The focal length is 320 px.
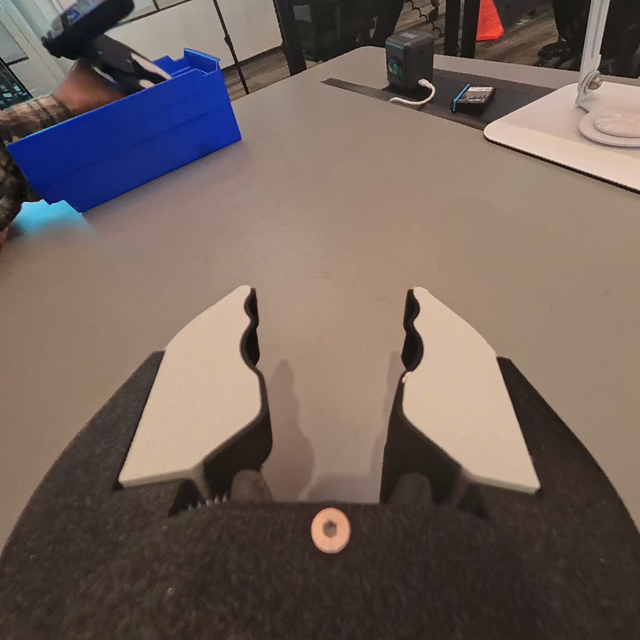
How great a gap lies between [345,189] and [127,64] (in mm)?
399

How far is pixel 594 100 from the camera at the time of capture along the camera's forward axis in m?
0.317

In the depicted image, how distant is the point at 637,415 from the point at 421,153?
31.2cm

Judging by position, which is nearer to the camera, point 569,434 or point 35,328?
point 569,434

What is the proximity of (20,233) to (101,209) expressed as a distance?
0.416 feet

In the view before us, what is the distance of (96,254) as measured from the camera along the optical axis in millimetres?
382

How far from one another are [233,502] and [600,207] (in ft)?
1.052

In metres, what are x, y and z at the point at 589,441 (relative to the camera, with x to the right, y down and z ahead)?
(0.132, 0.059, 0.150)

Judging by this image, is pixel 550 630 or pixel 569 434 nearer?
pixel 550 630

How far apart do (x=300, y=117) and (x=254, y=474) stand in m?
0.570

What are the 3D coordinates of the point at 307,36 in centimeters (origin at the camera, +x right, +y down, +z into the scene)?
(-7.3, -186.6, 202.5)

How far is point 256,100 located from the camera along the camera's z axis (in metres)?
0.615

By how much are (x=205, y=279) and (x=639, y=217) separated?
1.170ft

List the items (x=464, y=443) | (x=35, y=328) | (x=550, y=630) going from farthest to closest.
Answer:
(x=35, y=328) > (x=464, y=443) > (x=550, y=630)

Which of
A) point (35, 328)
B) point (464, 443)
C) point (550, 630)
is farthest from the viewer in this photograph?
point (35, 328)

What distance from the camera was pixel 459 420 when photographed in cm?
7.1

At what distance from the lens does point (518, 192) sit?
270 mm

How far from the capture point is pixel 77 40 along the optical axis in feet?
1.356

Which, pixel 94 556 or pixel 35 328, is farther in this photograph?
pixel 35 328

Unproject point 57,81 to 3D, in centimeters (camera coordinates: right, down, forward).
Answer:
(-285.9, -261.9, 351.8)

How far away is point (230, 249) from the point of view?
32.3cm

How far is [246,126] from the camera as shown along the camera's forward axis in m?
0.538

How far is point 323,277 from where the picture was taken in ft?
0.870
